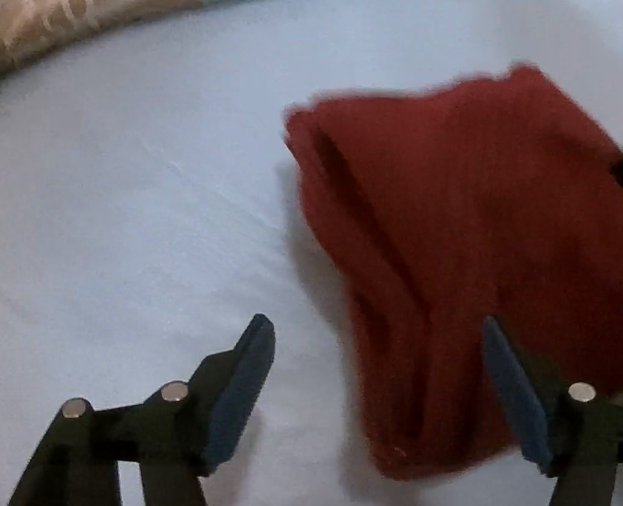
Input: How much further from the lens than the point at column 419, row 232 is the point at column 167, row 375, in mm? Return JSON.
Output: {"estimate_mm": 61}
Input: How much further from the lens than the point at column 481, row 233 is the point at column 517, row 22, in mm? Return JSON.
Output: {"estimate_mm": 289}
Input: How much further from the lens than the point at column 280, row 184 is the point at column 357, row 67, in mm? Return JSON.
Output: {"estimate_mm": 91}
Input: how far is the point at column 517, row 22 from the point at column 357, row 67 in real life
Give it in mm. Return JSON.
Output: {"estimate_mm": 311}
Input: Could you check if the point at column 532, row 105 is closer to the camera than 150 millimetres? Return JSON.
Output: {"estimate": false}
Input: How far is it from the point at column 280, row 184 over to the point at column 481, row 233, in mm? Return JSON.
Output: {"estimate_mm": 176}
Input: How much distance lies between the point at column 532, row 105 and the point at column 167, row 375, point to point, in mm? Return JSON.
Output: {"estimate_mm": 294}
